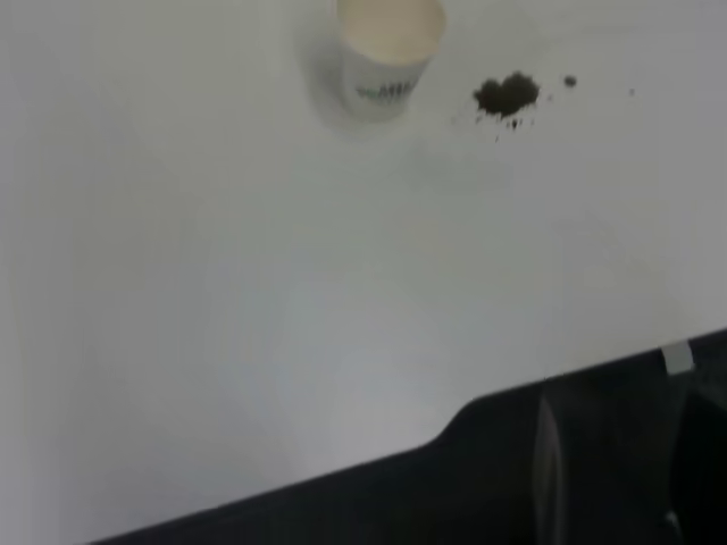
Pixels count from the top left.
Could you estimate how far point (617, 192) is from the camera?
~651mm
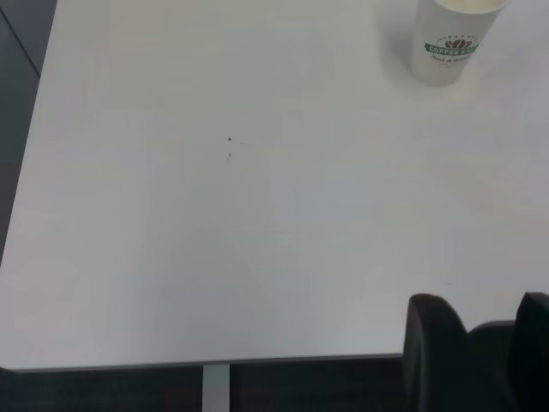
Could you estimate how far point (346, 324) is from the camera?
~484mm
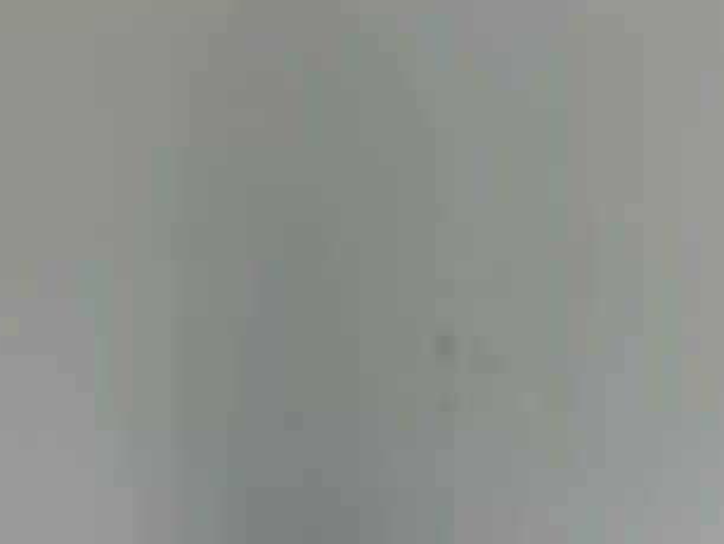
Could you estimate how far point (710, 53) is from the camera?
~561mm
